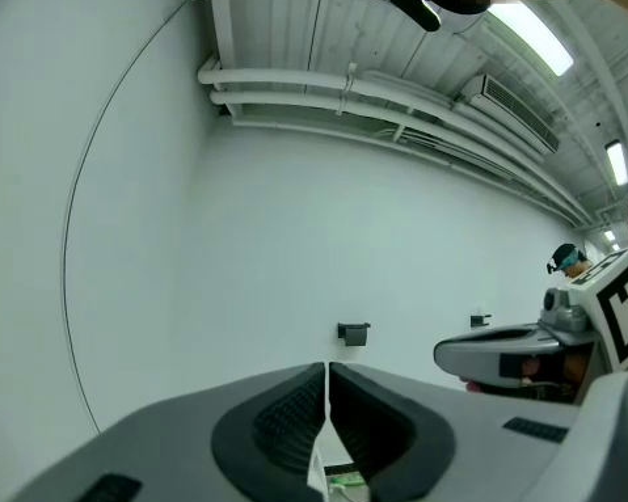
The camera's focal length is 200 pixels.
Checking: how far is point (235, 218) from my camera right now in metres? Tell me briefly. -> It's about 1.27 meters away.
Checking: how far is point (390, 237) from my camera right now in metres? Tell me briefly. -> It's about 1.37 meters away.
Checking: how far is point (340, 327) from my camera right now in metres? Tell me briefly. -> It's about 1.09 meters away.
Checking: how far is point (435, 319) from my camera right now in metres? Tell me briefly. -> It's about 1.25 meters away.
Checking: how far is point (268, 337) from my camera right now in metres? Tell me briefly. -> It's about 1.10 meters away.
Checking: how far is point (224, 126) from my camera right now in metres? Tell me briefly. -> It's about 1.47 meters away.
Could you work out the distance between point (268, 337) and point (497, 265) in metres? Tell me briefly. -> Just about 2.10 meters.
